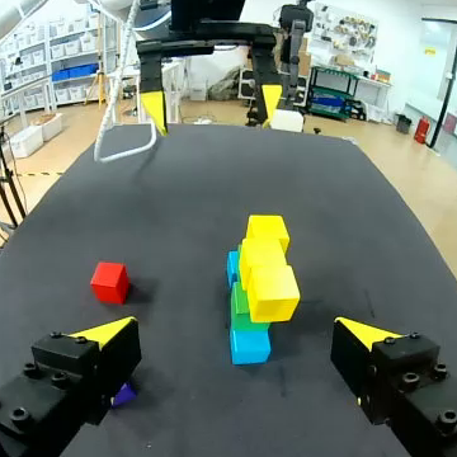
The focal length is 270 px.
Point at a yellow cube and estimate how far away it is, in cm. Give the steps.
Position in the image: (272, 284)
Opposite edges: (273, 265), (273, 321)
Size in pixels = 321 − 265 = 56 px
Actual size ≈ 4.0 cm
Depth = focal length × actual size / size in pixels = 270 × 4.0 / 56 = 19.3 cm
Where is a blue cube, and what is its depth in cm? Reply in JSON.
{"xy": [250, 344], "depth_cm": 20.3}
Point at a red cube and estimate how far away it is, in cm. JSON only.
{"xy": [108, 282], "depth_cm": 23.3}
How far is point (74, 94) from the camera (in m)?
3.49
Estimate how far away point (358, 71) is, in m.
3.69
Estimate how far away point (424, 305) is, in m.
0.28
